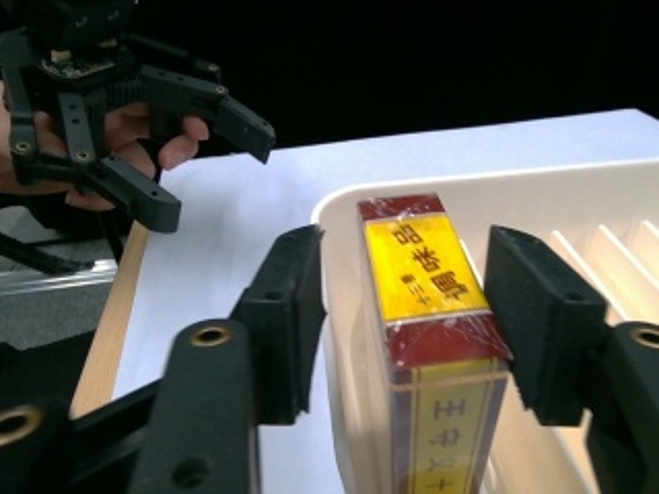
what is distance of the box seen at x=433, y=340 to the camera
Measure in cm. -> 8.9 cm.
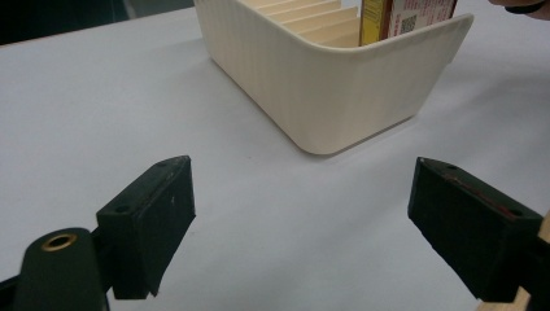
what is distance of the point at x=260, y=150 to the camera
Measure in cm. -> 30.6 cm.
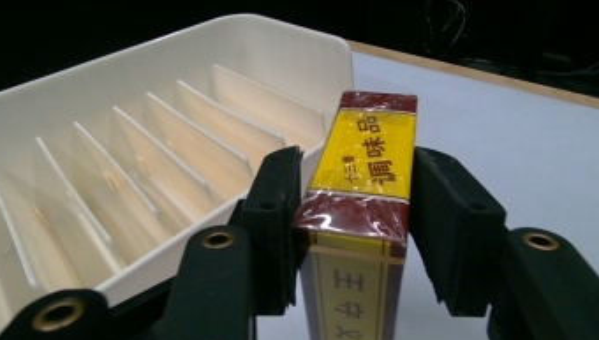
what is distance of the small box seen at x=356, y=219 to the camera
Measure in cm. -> 7.9 cm.
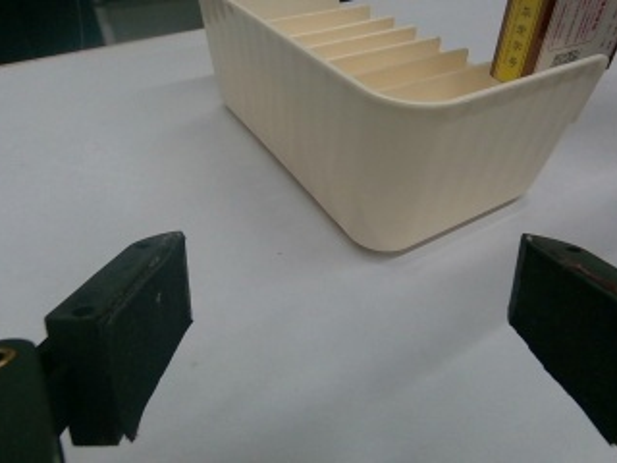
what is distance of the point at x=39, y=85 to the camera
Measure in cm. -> 46.1 cm.
